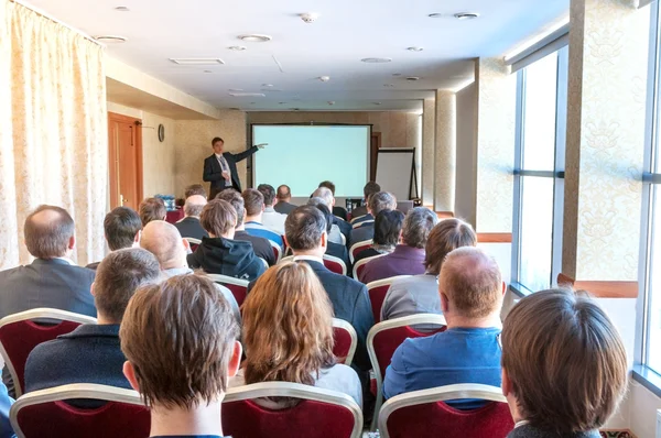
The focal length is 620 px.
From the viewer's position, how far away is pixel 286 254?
4641 millimetres

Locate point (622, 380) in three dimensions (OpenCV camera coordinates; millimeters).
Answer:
(505, 278, 1065)

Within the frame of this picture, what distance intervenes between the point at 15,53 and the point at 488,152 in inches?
188

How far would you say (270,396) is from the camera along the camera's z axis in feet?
5.15

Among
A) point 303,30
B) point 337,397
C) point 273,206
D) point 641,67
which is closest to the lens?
point 337,397

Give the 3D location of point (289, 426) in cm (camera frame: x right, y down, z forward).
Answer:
(-11, 53, 159)

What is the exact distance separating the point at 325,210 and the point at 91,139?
236 cm

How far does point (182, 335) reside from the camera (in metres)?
1.22

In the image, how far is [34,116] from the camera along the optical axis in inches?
189

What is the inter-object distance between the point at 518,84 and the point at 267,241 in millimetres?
3869

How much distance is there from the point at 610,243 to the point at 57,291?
317cm

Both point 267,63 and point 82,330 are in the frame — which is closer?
point 82,330

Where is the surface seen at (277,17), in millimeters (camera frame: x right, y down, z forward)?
(-418, -1582, 4832)

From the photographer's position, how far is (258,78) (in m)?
8.38

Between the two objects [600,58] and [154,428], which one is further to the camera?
[600,58]

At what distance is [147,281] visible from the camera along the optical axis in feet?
6.77

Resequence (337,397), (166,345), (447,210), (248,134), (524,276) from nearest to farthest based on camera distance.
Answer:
(166,345)
(337,397)
(524,276)
(447,210)
(248,134)

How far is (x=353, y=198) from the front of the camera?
13.1m

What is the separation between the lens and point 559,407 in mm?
1068

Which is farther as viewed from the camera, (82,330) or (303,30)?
(303,30)

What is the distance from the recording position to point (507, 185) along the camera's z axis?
7.04 metres

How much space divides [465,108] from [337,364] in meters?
7.28

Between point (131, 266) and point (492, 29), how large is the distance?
4268mm
